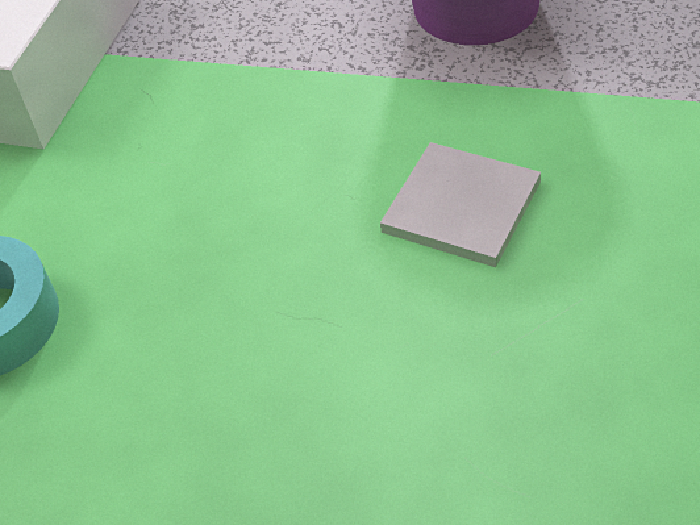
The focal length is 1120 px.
Can you tell how far the tile seen at [461, 204] is from the camera in mm?
The depth is 426 mm.

For this image, determine the depth of the point at [453, 144]. Answer in mm.
456 mm or so.

Depth to the point at [505, 123], please. Answer in mm.
The depth is 461 mm.

The point at [511, 167] is how far from the camera in mm?
Its depth is about 436 mm.

Find the depth of the point at [16, 257]. Answer in mm.
Roughly 413 mm from the viewpoint.

Guess how far the point at [19, 103] is from the lens. Answer in mm.
It's roughly 458 mm from the lens.

Estimate how far the tile seen at [461, 204] lies from the point at [409, 457] in the physical scene. Answer in mm.
About 108 mm, straight-line.

In terms of distance from the camera, by what margin does the point at [426, 153] exceed the point at [409, 457] in mm?
Roughly 81 mm.

